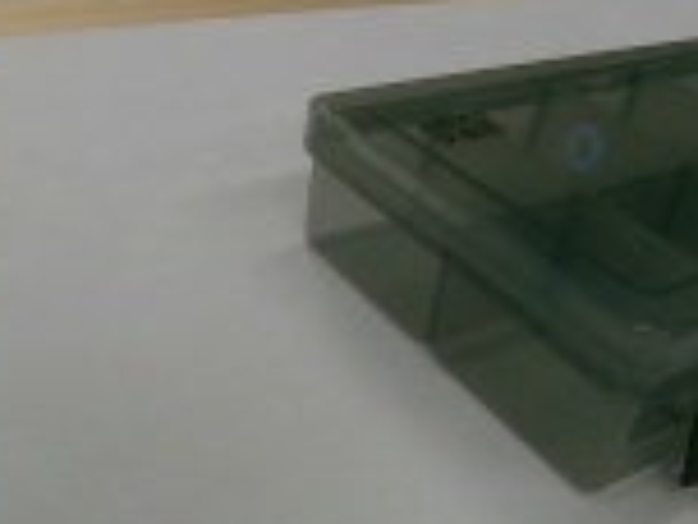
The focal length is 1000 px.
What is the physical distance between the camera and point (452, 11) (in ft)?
1.74

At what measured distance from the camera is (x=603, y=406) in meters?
0.22

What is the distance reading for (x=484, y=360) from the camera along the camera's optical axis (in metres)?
0.26

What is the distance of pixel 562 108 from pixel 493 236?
10.6cm

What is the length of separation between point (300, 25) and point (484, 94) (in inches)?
6.76

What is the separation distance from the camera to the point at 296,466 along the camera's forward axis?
23.1cm

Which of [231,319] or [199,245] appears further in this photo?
[199,245]

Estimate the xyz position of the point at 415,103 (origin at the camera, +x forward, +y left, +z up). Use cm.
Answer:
(30.9, -2.0, 4.7)

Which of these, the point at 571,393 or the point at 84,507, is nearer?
the point at 84,507

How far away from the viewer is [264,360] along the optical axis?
26.3 centimetres

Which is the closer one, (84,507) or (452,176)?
(84,507)

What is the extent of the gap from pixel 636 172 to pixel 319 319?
110mm

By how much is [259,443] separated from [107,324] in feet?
0.19

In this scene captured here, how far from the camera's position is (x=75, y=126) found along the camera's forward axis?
35.7 cm

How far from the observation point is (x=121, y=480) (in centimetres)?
21.9

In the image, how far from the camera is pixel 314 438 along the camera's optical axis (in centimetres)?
24.0

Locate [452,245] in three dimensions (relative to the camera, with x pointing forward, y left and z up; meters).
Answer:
(0.253, -0.026, 0.004)
